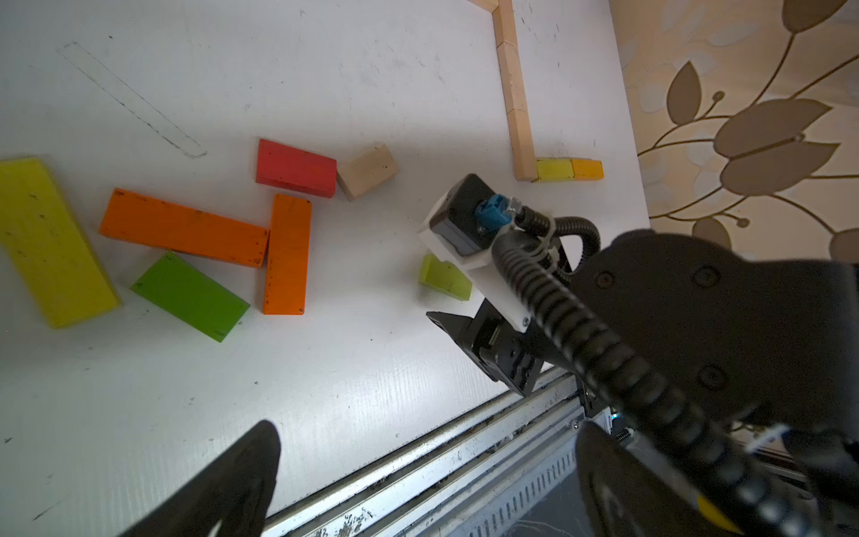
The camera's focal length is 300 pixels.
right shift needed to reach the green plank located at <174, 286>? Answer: no
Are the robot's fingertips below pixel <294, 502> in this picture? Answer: no
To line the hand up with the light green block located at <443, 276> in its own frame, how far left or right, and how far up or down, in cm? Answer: right by 1.6 / down by 6.0
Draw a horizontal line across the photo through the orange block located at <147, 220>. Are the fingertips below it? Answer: yes
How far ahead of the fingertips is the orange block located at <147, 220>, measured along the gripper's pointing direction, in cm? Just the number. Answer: 12.2
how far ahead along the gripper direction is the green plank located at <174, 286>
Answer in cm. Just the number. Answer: 10.7
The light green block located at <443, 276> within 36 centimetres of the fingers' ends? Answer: yes
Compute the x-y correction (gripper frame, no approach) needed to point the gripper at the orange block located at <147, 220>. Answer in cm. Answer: left by 18.0 / up by 2.7
